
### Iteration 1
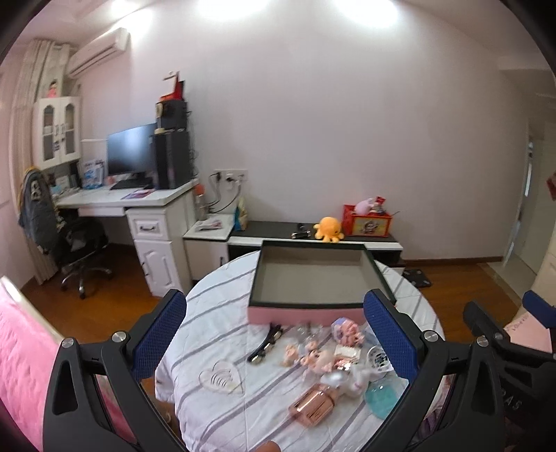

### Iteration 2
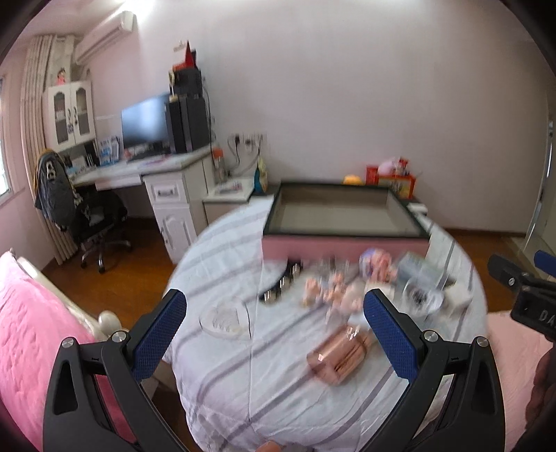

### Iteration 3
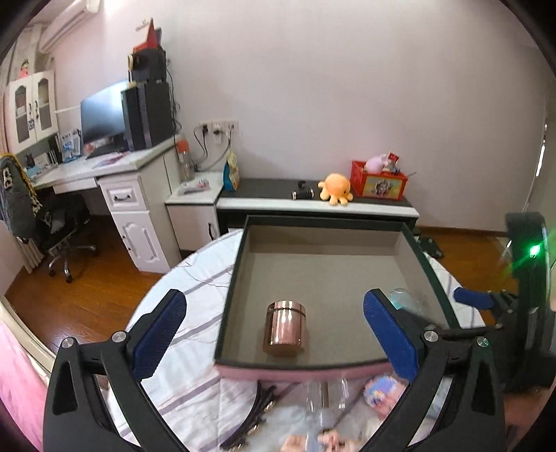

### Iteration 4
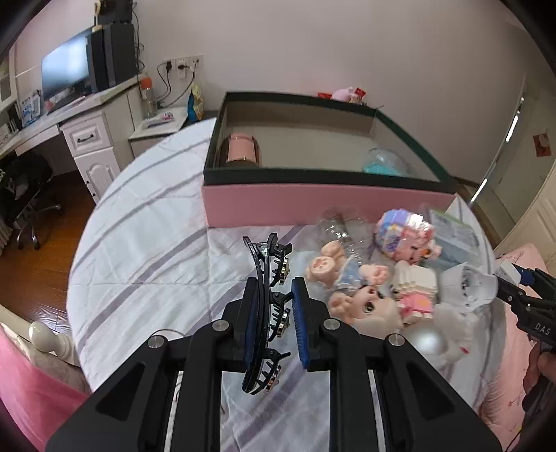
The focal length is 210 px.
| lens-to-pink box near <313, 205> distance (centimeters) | 18 |
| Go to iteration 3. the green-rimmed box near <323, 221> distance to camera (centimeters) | 35 |
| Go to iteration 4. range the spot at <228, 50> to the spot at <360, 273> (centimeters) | 136 |
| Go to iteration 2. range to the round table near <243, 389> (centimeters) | 17 |
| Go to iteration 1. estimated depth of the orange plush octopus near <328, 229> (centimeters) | 134 |
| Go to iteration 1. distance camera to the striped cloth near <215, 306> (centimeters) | 41 |
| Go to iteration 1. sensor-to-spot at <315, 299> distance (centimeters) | 44 |
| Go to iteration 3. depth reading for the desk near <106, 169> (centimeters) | 79 |
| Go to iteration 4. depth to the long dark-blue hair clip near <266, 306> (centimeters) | 10 |
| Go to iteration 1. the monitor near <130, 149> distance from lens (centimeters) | 130 |
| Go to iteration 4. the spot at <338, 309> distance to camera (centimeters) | 11 |
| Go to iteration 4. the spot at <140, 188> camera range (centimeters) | 20 |
